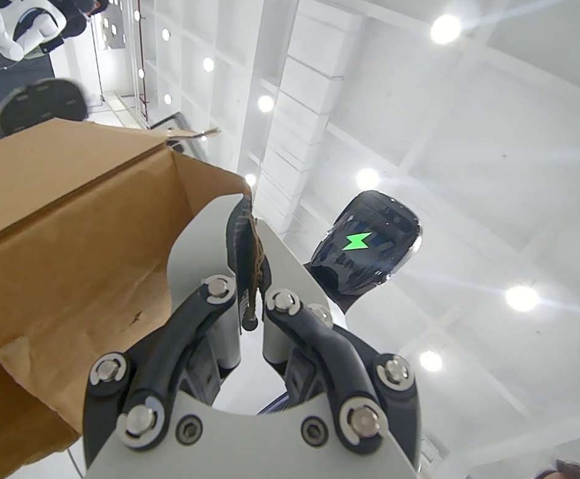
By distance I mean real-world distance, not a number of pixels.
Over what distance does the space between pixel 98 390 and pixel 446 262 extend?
5393mm

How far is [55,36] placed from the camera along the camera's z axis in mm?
1635

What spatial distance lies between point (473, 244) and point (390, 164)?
5.513 feet

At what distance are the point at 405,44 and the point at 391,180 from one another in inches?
77.59

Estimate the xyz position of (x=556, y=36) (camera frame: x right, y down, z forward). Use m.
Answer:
(3.106, -2.337, 3.390)

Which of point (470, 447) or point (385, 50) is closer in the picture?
point (385, 50)

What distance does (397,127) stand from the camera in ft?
15.24

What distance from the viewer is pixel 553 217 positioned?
3968 mm

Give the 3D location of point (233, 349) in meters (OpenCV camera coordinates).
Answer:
(-0.018, 0.034, 0.092)

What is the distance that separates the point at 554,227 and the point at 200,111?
697.7 cm

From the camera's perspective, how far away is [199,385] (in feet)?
0.25

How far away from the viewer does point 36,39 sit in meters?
1.52

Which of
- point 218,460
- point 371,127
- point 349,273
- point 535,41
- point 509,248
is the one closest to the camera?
point 218,460

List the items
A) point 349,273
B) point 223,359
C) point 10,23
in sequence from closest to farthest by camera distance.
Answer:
point 223,359
point 349,273
point 10,23

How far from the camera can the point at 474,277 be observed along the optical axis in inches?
184.47

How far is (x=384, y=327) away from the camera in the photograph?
17.957ft

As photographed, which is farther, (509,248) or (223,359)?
(509,248)

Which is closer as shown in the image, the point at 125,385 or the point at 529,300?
the point at 125,385

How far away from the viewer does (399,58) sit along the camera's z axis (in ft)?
14.09

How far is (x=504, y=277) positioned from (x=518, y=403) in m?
1.83

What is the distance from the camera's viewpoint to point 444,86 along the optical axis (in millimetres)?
4121

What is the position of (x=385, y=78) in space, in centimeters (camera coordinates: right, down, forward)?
(144.7, -242.9, 448.7)

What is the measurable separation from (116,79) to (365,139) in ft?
23.25
